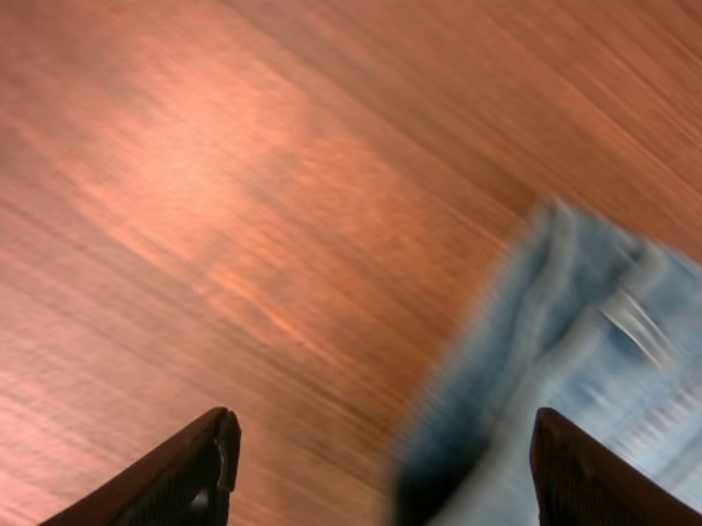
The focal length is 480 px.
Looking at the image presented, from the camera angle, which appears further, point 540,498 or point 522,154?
point 522,154

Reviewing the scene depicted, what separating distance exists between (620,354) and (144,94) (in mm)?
268

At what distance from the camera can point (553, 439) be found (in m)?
0.080

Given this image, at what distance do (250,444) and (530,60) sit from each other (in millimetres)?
230

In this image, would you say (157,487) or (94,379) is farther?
(94,379)

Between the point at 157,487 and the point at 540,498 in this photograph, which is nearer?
the point at 157,487

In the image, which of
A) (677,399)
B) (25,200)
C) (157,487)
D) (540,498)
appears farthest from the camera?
(677,399)

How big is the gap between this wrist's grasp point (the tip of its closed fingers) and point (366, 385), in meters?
0.138

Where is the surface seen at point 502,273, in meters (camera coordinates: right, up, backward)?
(0.077, -0.006, -0.235)

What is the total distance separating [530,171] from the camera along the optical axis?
0.233 metres

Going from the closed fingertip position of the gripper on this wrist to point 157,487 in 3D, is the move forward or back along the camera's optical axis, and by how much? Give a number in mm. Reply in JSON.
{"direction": "back", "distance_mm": 28}

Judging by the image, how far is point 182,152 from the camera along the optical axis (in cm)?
21.2

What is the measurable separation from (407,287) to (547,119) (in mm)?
111

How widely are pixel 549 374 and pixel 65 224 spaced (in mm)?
239

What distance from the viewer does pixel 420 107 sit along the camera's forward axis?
223mm

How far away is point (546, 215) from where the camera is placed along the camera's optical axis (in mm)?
235

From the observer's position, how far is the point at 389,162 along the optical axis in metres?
0.223

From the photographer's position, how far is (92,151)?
208 millimetres

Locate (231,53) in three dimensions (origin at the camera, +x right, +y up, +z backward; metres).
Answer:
(-0.052, 0.092, -0.211)

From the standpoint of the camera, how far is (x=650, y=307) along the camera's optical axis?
9.73 inches

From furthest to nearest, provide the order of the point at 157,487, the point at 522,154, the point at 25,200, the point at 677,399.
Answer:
the point at 677,399 > the point at 522,154 > the point at 25,200 > the point at 157,487

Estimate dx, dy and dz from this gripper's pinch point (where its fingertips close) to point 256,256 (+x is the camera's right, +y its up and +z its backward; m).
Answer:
(-0.049, 0.037, -0.124)

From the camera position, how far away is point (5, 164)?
0.670 feet

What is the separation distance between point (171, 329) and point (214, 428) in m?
0.142

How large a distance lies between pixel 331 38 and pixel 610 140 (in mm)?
150

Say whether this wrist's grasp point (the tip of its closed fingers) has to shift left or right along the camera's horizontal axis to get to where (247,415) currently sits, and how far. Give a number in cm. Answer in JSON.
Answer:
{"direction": "left", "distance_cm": 5.4}

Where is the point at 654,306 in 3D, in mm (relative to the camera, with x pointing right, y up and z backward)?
(167, -24, -248)
